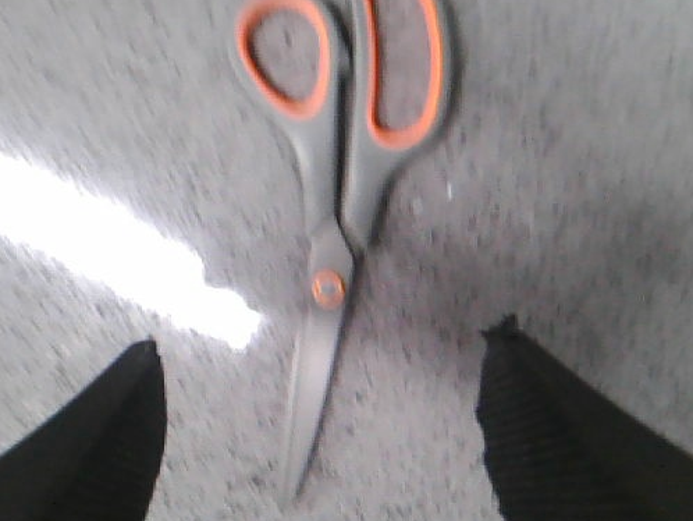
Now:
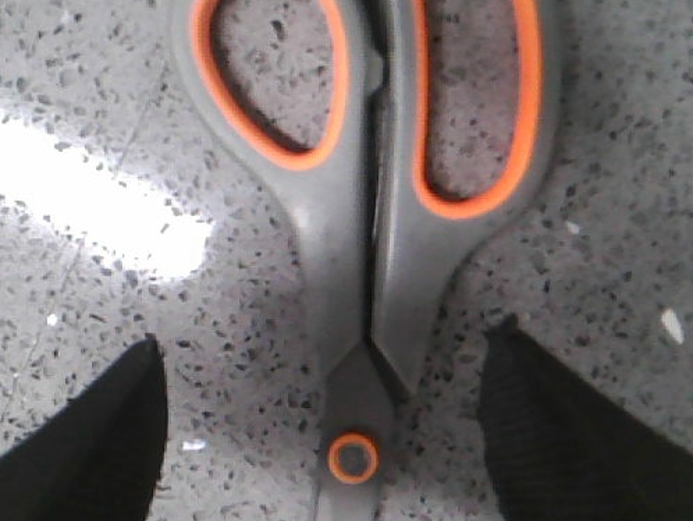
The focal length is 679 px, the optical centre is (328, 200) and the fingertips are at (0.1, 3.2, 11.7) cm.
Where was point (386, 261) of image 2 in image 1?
[349, 173]
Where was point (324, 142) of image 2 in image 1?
[313, 100]
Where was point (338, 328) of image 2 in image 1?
[320, 209]
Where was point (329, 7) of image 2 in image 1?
[318, 26]
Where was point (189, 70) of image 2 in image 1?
[235, 59]
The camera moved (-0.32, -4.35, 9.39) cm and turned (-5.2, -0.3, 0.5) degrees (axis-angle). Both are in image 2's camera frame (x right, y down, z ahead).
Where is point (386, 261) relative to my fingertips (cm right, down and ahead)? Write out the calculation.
In image 1: (349, 173)
Lens distortion: small
Corrected for the turn = (349, 173) rotated by (5.2, 0.3, -0.5) degrees = (352, 111)
Disparity in y = 111 − 261 = -150 px
Pixels from centre = 111 − 200 = -89 px
Depth = (focal length × move down − pixels from centre × move ahead) ÷ disparity = (679 × (-4.35) − (-89) × 9.39) ÷ (-150) = (-2953.65 − (-835.71)) ÷ (-150) = -2117.94 ÷ (-150) = 14.1 cm
Right of the camera = (x − centre x) × depth ÷ focal length = (386 − 328) × 14.1 ÷ 679 = 1.2 cm
Down from the camera = (y − centre y) × depth ÷ focal length = (261 − 200) × 14.1 ÷ 679 = 1.3 cm
From the fingertips = (right, down, depth) − fingertips = (1.2, 1.3, 14.1) − (0.1, 3.2, 11.7) = (1.1, -1.9, 2.4) cm
Would closing now pinch that exact spot? no
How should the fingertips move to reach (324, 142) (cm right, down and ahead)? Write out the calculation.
In image 1: (313, 100)
Lens distortion: small
Corrected for the turn = (313, 100) rotated by (5.2, 0.3, -0.5) degrees = (315, 36)
Disparity in y = 36 − 142 = -106 px
Pixels from centre = 36 − 200 = -164 px
Depth = (focal length × move down − pixels from centre × move ahead) ÷ disparity = (679 × (-4.35) − (-164) × 9.39) ÷ (-106) = (-2953.65 − (-1539.96)) ÷ (-106) = -1413.69 ÷ (-106) = 13.3 cm
Right of the camera = (x − centre x) × depth ÷ focal length = (324 − 328) × 13.3 ÷ 679 = -0.1 cm
Down from the camera = (y − centre y) × depth ÷ focal length = (142 − 200) × 13.3 ÷ 679 = -1.1 cm
From the fingertips = (right, down, depth) − fingertips = (-0.1, -1.1, 13.3) − (0.1, 3.2, 11.7) = (-0.2, -4.3, 1.6) cm
Would closing now pinch that exact spot? no
